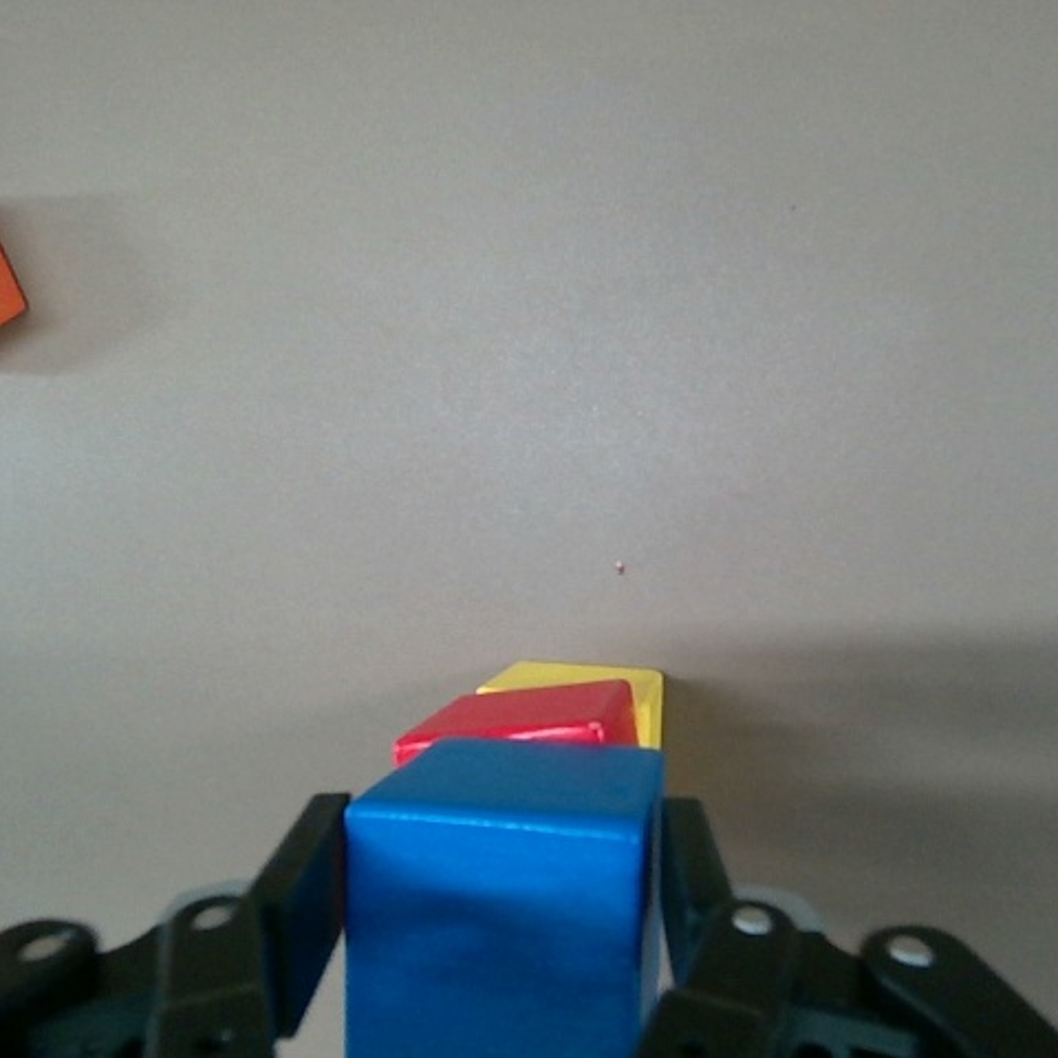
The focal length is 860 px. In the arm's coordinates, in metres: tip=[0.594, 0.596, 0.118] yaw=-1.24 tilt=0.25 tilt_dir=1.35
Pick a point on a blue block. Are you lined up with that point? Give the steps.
Blue block: at (503, 931)
Where the gripper would land: (513, 842)
Error right in the image ≈ 0.007 m
Error up in the image ≈ -0.002 m
Image right, in the arm's axes = (cos(yaw), sin(yaw)) = (cos(-1.24), sin(-1.24)) = (0.325, -0.946)
Image up, in the arm's axes = (-sin(yaw), cos(yaw)) = (0.946, 0.325)
Move = error right × image right + error up × image up = 0.007 × (0.325, -0.946) + (-0.002) × (0.946, 0.325) = (0.000, -0.007) m
New position = tip + move = (0.594, 0.596) + (0.000, -0.007) = (0.594, 0.589) m
Length of the move = √(0.000² + (-0.007)²) = 0.007 m
Lined up (within 0.02 m)? 0.007 < 0.02, so yes
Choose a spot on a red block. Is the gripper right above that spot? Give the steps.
Red block: at (580, 710)
Where the gripper would land: (513, 842)
Error right in the image ≈ 0.008 m
Error up in the image ≈ 0.021 m
Image right, in the arm's axes = (cos(yaw), sin(yaw)) = (cos(-1.24), sin(-1.24)) = (0.325, -0.946)
Image up, in the arm's axes = (-sin(yaw), cos(yaw)) = (0.946, 0.325)
Move = error right × image right + error up × image up = 0.008 × (0.325, -0.946) + 0.021 × (0.946, 0.325) = (0.022, -0.001) m
New position = tip + move = (0.594, 0.596) + (0.022, -0.001) = (0.616, 0.595) m
Length of the move = √(0.022² + (-0.001)²) = 0.022 m
Lined up (within 0.02 m)? 0.022 ≥ 0.02, so no
